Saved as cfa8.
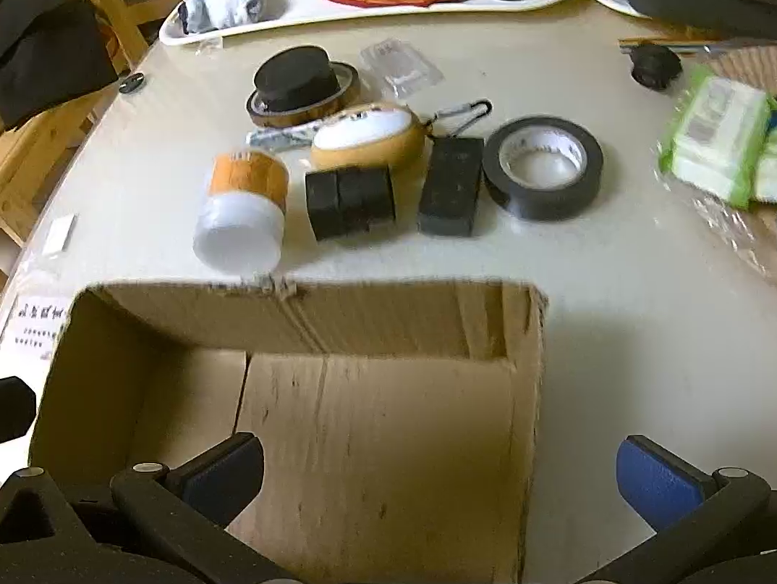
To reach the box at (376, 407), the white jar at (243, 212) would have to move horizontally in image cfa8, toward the right.
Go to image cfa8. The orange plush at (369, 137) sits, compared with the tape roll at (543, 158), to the left in the photo.
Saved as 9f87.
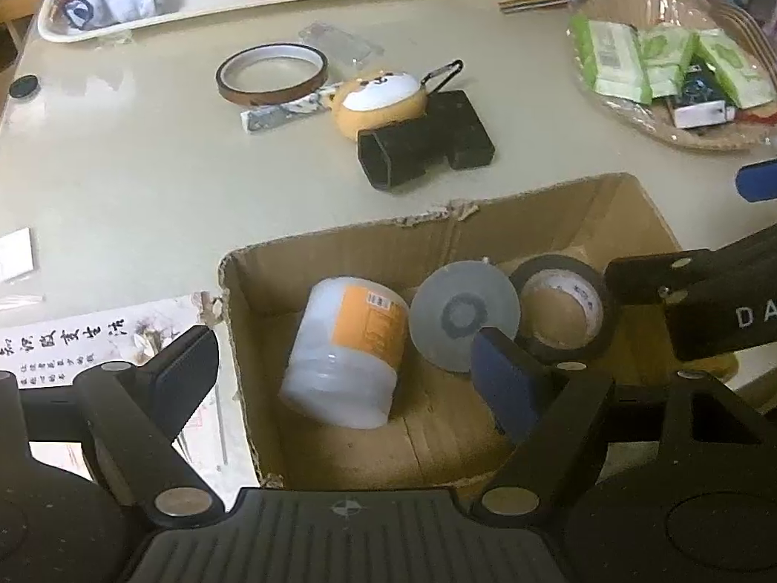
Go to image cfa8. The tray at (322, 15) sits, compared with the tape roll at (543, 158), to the left in the photo.
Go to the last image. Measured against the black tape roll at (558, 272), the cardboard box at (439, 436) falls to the left in the image.
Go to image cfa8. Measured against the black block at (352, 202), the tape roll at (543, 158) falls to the right in the image.
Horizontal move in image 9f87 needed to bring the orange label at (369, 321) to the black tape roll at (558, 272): right.
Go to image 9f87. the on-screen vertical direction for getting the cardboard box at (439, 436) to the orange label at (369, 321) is up
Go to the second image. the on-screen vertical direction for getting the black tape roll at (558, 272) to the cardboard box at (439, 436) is down
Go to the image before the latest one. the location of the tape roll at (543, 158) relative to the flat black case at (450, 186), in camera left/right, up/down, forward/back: 2.3 inches right, 0.9 inches up and 0.8 inches forward
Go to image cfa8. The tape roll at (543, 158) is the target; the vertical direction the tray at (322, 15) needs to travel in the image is down.
